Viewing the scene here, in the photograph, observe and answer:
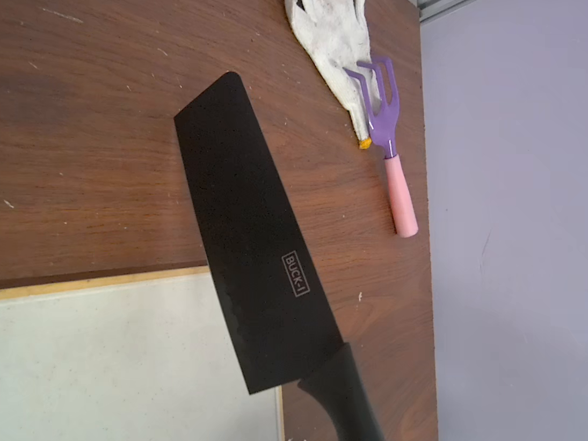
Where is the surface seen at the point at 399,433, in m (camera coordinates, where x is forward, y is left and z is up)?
(0.493, -0.137, -0.267)

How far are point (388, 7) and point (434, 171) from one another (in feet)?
0.934

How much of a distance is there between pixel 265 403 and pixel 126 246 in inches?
6.75

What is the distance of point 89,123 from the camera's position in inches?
8.00

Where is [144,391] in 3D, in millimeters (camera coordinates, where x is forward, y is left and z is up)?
(207, 95, -102)

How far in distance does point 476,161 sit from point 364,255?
0.356 metres

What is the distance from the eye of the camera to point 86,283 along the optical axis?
18.7 centimetres

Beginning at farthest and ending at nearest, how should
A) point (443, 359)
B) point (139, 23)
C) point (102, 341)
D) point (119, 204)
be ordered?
point (443, 359) → point (139, 23) → point (119, 204) → point (102, 341)

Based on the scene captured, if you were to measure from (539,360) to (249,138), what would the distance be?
0.607 metres

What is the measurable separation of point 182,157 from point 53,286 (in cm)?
11.6

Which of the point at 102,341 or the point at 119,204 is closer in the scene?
the point at 102,341

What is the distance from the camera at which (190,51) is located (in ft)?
0.890

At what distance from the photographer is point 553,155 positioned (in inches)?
25.54

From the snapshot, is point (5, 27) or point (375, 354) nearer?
point (5, 27)

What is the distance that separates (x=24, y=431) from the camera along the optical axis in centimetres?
15.3

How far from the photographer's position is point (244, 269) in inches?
8.31

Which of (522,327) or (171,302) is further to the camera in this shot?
(522,327)

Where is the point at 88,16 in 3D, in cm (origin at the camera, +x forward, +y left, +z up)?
(21.2, 12.6, 11.6)

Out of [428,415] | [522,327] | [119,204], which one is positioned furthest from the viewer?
[522,327]

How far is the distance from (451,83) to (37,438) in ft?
2.535

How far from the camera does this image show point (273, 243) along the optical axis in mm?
205

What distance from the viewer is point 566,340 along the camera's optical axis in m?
0.599

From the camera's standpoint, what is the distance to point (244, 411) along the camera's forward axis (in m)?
0.272
